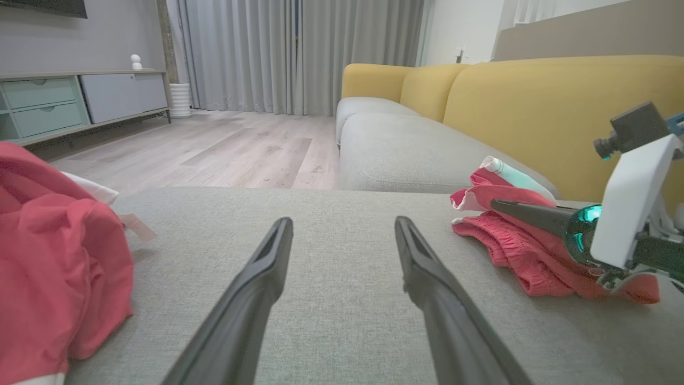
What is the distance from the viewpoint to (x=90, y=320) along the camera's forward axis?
0.172 meters

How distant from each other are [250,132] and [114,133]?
1.119 m

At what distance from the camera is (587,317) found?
22.4 centimetres

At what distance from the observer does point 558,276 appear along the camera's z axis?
234 millimetres

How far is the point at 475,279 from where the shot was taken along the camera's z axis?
0.847ft

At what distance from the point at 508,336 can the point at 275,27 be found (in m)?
3.864

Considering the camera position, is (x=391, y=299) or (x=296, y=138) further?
(x=296, y=138)

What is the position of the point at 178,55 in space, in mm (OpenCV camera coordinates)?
(-2053, -1862, 3191)

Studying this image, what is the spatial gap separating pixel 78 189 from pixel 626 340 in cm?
48.7

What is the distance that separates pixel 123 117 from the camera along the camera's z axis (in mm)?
1976

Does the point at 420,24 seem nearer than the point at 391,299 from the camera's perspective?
No

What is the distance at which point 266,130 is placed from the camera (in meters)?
2.571

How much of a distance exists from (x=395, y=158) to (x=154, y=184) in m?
1.244

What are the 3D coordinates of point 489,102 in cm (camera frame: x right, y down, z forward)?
(63.8, -44.3, 111.8)

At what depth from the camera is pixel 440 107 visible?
5.365 feet

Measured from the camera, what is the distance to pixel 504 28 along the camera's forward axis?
61.55 inches

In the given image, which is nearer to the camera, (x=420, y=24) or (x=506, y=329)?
(x=506, y=329)

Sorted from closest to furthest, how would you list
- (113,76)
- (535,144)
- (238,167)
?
(535,144)
(238,167)
(113,76)

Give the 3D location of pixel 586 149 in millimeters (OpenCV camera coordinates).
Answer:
(635, -141, 655)

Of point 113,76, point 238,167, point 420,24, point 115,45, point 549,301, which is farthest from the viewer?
point 420,24

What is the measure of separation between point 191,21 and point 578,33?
3830 millimetres

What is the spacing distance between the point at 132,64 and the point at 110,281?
3.059m

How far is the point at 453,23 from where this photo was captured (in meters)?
2.240
